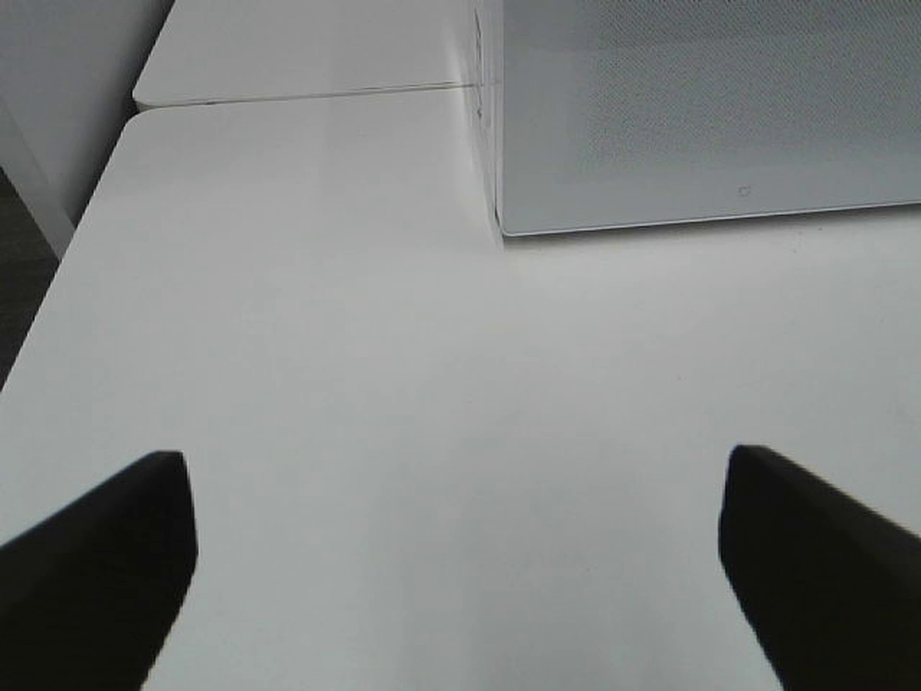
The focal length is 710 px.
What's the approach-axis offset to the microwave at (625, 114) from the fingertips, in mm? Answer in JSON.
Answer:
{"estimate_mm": 347}
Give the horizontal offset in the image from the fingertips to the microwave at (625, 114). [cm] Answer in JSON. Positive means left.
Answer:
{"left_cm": -10.7}
